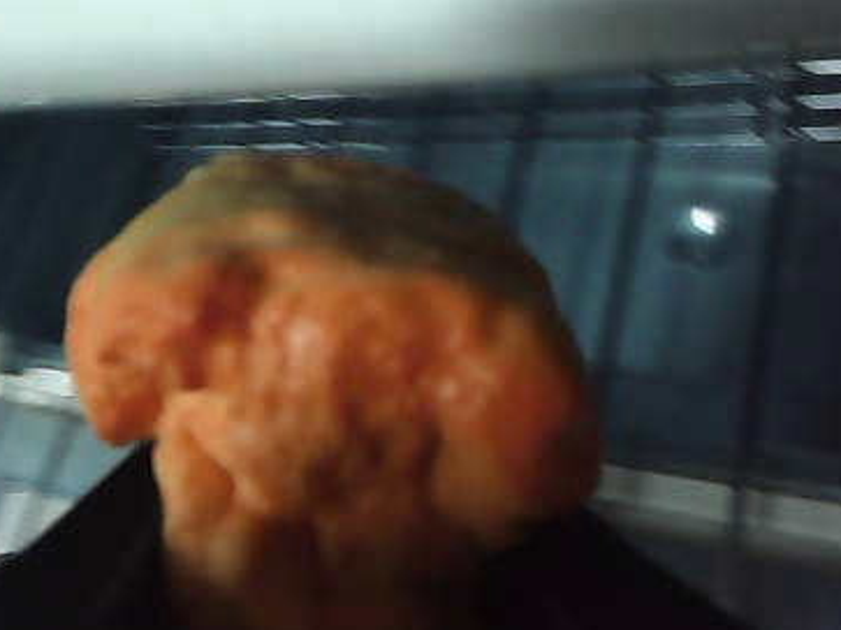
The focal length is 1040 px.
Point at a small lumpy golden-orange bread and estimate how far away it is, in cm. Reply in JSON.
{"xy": [339, 348], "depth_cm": 8.1}
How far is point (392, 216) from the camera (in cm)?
9.4
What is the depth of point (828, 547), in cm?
20.2
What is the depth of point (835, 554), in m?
0.201
